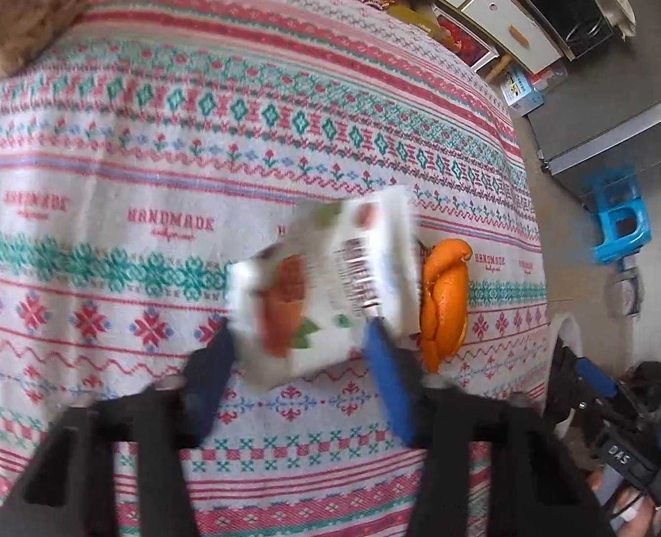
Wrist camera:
the spot at (247, 148) distance to camera - 14cm
distance camera to the spot at (116, 139) - 11cm
the spot at (260, 219) observed depth - 14cm
the spot at (338, 94) vs the spot at (360, 31) farther - The spot at (360, 31)
